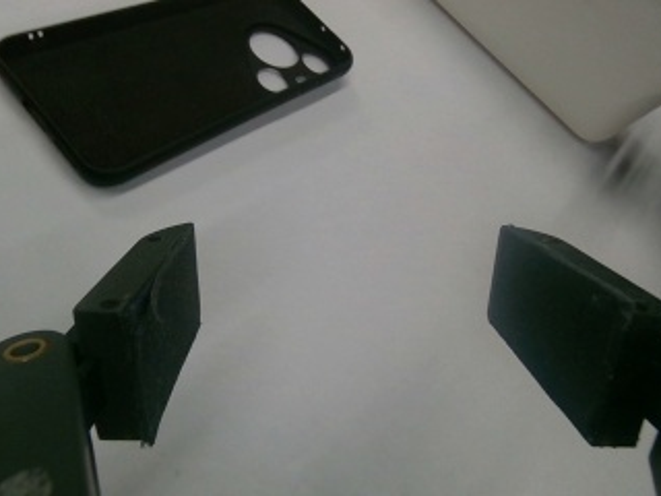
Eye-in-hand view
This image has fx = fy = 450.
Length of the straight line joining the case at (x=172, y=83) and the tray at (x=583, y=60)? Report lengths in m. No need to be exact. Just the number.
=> 0.27
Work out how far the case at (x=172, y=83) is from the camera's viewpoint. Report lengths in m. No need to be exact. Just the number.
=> 0.21
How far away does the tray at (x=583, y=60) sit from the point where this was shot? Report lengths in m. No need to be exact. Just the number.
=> 0.32
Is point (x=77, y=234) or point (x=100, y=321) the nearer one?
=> point (x=100, y=321)
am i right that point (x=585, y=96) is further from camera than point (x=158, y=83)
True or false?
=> True
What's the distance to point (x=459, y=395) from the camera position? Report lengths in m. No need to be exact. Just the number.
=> 0.20
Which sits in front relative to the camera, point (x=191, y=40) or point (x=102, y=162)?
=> point (x=102, y=162)
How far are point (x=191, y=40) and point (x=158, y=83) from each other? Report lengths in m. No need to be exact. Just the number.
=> 0.04
